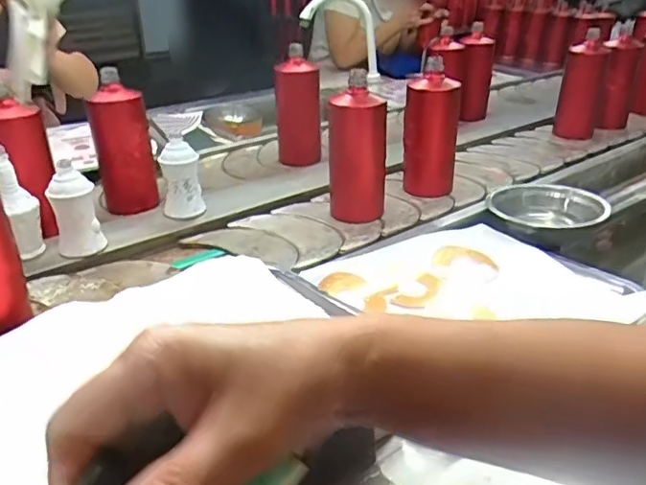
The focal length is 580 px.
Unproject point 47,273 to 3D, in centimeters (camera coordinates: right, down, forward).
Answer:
(-34.2, 3.9, 71.8)

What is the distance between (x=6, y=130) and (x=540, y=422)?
2.527 ft

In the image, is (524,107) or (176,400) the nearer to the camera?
(176,400)

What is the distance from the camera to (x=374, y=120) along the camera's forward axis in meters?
0.792

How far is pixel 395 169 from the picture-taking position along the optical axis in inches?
40.42

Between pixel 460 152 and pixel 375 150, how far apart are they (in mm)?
379

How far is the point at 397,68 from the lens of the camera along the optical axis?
2.271m

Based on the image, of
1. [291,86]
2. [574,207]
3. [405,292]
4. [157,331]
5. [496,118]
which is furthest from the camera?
[496,118]

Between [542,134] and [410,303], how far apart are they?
72.6 centimetres

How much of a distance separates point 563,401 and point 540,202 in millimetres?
696

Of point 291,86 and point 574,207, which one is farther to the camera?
point 291,86

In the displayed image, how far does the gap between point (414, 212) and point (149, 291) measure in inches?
16.98

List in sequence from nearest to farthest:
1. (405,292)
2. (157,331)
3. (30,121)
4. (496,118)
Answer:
(157,331) → (405,292) → (30,121) → (496,118)

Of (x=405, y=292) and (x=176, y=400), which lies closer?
(x=176, y=400)

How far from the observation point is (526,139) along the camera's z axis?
1.250m

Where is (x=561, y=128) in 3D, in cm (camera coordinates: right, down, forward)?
(54.6, -26.0, 132.6)

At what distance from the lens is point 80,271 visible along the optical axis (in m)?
0.735

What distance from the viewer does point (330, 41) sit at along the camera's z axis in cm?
224.6

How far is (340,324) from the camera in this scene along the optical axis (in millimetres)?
233

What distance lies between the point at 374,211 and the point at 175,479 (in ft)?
2.407

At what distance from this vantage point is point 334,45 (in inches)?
87.75

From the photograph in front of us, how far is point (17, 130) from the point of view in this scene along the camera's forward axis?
0.770 metres

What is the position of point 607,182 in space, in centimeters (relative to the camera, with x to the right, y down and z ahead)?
(51.1, -10.8, 104.0)
